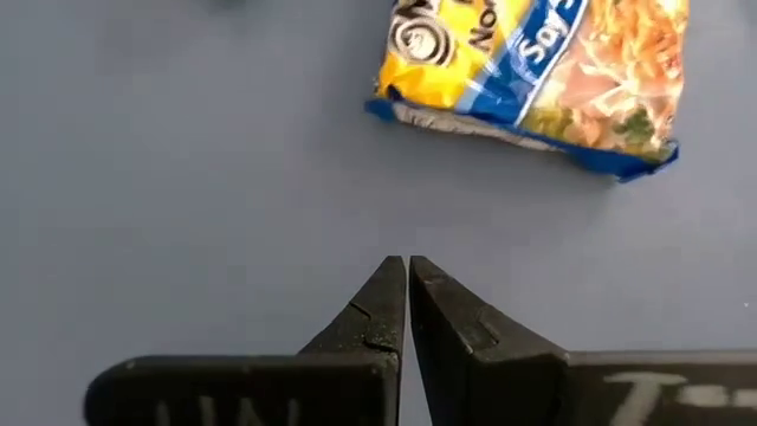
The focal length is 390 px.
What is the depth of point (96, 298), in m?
0.125
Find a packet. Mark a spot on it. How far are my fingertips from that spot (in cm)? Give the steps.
Where the fingertips would meet: pixel (414, 277), depth ≈ 10.9 cm
Packet: pixel (548, 75), depth ≈ 11.9 cm
Ahead = object depth − fingertip depth = 11.9 − 10.9 = 1.0 cm
Right of the fingertips ≈ 4.2 cm
Down from the fingertips ≈ -6.1 cm
Distance = √(ahead² + right² + down²) = √(1.0² + 4.2² + (-6.1)²) = 7.5 cm
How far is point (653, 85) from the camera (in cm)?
12.0
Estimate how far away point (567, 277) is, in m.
0.132
